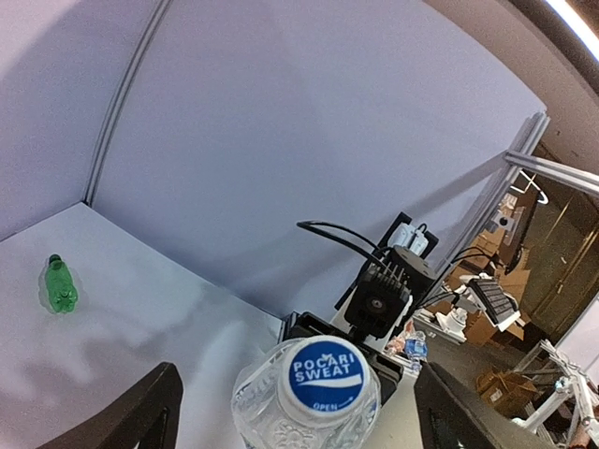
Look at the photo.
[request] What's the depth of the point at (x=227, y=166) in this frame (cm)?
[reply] 81.2 centimeters
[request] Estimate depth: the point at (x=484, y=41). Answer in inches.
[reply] 80.3 inches
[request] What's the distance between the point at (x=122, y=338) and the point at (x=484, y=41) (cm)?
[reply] 296.0 centimeters
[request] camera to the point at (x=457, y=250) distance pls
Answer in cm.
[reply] 82.0 centimeters
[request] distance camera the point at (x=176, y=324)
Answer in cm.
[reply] 65.8 centimeters
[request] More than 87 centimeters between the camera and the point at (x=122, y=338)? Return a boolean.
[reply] False
